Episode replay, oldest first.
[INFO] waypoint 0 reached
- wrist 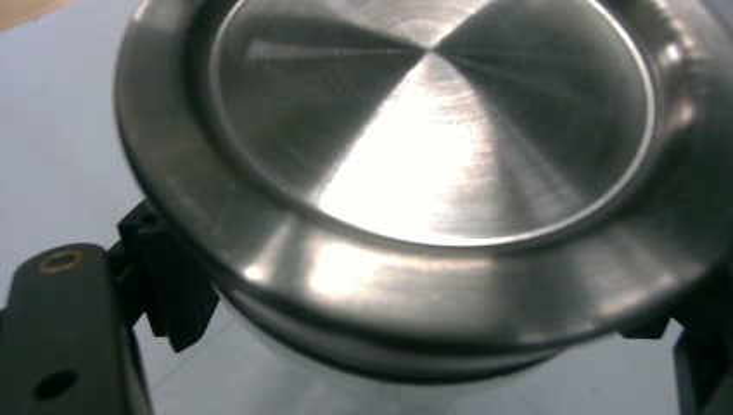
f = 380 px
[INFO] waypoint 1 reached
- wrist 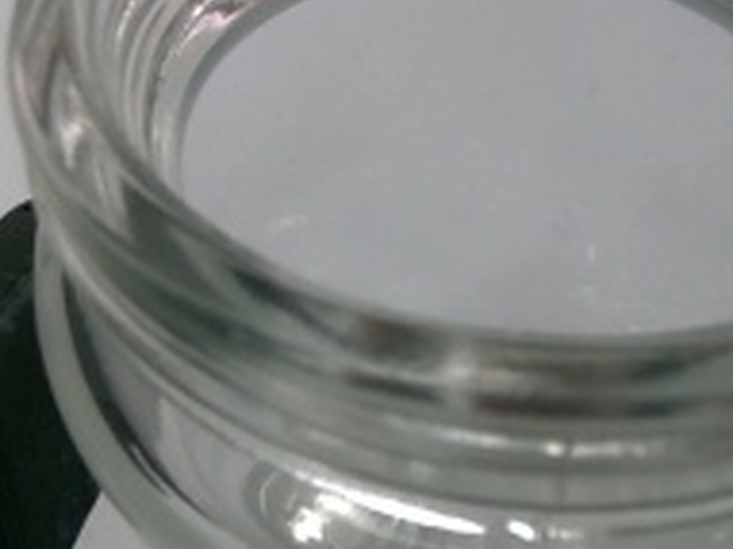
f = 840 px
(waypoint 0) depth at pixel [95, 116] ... 0.235 m
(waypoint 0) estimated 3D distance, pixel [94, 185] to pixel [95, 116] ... 0.055 m
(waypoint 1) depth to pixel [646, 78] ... 0.199 m
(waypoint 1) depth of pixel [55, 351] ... 0.083 m
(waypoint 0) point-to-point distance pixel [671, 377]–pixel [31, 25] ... 0.455 m
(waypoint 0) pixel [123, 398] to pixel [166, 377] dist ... 0.135 m
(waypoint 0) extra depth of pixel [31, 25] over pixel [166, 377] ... 0.122 m
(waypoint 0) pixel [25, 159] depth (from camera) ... 0.218 m
